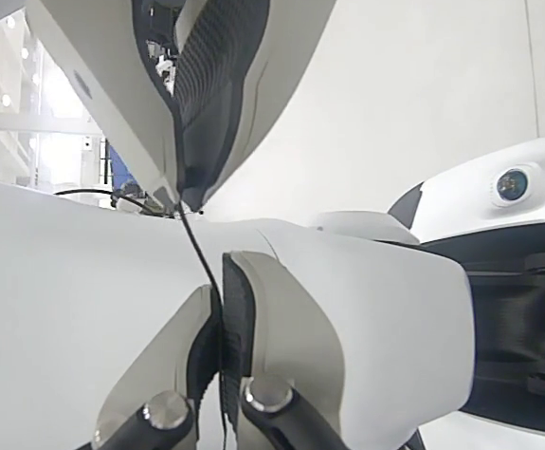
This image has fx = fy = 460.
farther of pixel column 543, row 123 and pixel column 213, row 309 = pixel column 543, row 123
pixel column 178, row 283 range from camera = 31.7 cm
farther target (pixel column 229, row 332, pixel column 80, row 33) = pixel column 229, row 332
